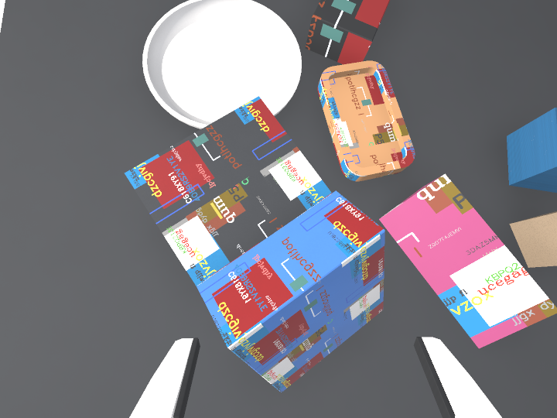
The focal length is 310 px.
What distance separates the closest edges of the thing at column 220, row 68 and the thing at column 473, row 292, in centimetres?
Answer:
12
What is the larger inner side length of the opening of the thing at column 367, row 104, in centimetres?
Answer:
9
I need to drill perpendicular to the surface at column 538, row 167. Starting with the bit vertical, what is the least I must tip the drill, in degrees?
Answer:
90
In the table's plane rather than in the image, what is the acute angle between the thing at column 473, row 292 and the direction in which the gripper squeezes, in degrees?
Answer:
55
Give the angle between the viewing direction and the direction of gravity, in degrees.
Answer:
14
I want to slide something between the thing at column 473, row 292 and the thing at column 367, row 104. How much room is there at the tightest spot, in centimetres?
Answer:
2
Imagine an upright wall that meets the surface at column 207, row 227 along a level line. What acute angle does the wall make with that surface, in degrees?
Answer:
90
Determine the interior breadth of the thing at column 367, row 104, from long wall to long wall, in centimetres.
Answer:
5
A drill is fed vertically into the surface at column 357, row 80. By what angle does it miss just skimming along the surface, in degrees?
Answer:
90
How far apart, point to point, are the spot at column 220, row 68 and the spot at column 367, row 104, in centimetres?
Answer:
14
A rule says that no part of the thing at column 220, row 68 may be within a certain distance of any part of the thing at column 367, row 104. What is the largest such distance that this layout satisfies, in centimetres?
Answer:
2
